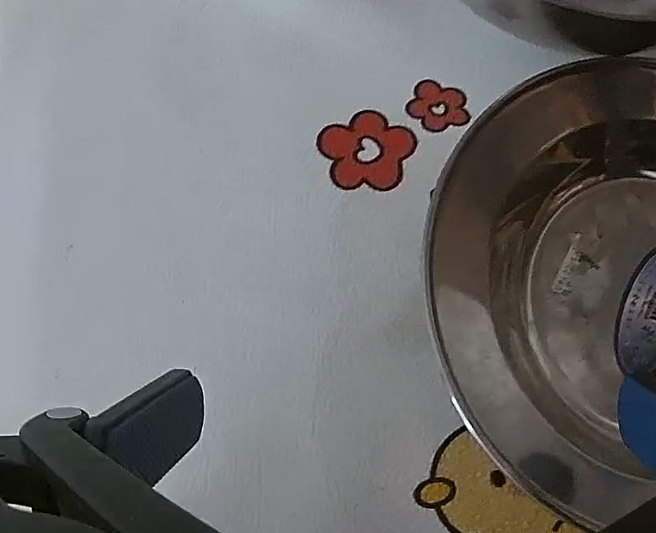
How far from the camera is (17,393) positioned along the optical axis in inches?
7.40

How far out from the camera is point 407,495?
0.174m

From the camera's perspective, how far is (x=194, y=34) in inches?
9.20

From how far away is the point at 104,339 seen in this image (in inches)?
7.62

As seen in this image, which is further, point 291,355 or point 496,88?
point 496,88

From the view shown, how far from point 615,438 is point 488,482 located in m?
0.040

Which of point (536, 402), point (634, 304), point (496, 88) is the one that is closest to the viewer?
point (536, 402)

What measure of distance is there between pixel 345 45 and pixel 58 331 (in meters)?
0.143

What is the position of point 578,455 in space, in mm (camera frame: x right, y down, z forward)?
(66, 52, 160)

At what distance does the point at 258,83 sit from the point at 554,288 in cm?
12.5

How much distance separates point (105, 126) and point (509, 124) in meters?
0.141

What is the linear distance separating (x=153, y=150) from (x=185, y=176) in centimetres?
1.7

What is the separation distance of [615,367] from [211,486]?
126 mm

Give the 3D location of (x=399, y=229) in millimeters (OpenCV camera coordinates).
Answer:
(23, -12, 203)

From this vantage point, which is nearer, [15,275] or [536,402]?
[536,402]

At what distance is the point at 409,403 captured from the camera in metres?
0.183

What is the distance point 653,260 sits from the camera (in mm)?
195

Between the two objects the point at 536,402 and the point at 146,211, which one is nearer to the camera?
the point at 536,402

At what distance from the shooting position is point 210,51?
231 millimetres

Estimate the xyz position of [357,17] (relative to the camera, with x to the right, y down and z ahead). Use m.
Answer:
(0.010, -0.095, 0.235)

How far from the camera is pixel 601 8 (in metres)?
0.209

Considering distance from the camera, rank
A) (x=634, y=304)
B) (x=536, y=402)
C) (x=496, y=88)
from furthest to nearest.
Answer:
(x=496, y=88)
(x=634, y=304)
(x=536, y=402)

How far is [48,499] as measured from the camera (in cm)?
8.7
